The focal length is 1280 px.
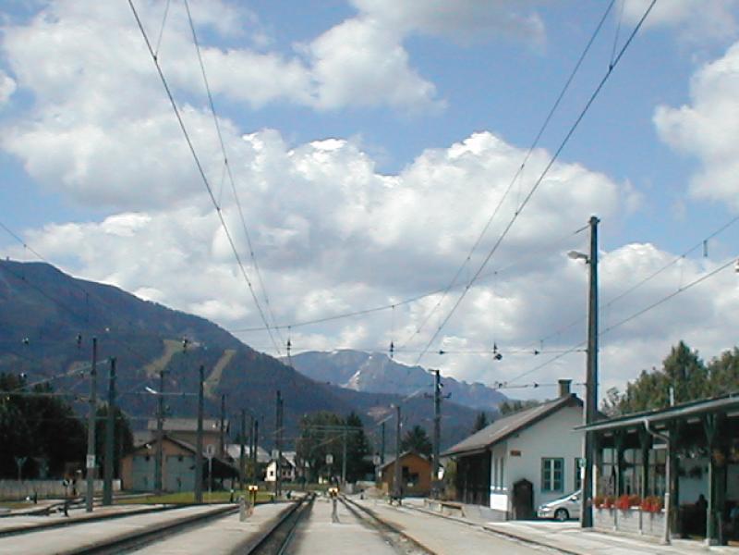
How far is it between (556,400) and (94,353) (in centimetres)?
2030

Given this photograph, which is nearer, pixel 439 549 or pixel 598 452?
pixel 439 549

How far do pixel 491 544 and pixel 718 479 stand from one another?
21.5ft

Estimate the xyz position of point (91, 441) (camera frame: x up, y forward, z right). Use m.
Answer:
(-6.96, 54.16, -11.79)

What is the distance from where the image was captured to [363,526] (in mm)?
44688

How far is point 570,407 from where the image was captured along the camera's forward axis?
55.2 m

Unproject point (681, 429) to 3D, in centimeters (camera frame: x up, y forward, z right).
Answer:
(-402, 3378, 826)

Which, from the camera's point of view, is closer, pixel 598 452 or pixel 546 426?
pixel 598 452

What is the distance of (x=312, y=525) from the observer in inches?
1786

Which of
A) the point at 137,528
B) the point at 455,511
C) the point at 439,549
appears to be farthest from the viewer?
the point at 455,511

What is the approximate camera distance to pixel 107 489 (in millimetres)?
61969

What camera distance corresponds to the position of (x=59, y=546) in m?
28.0

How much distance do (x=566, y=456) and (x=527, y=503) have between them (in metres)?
2.95

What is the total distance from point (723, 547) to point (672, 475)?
3068mm

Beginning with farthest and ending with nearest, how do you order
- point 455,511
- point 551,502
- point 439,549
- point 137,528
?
1. point 455,511
2. point 551,502
3. point 137,528
4. point 439,549

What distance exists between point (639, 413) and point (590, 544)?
475 cm

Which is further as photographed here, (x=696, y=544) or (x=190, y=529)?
(x=190, y=529)

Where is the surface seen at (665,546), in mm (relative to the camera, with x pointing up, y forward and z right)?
(-6686, 31781, 7377)

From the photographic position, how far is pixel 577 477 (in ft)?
180

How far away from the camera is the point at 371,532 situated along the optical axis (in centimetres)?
4028

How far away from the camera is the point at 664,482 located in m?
35.9

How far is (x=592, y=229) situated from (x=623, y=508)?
872 cm

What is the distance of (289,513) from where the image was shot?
5828 centimetres
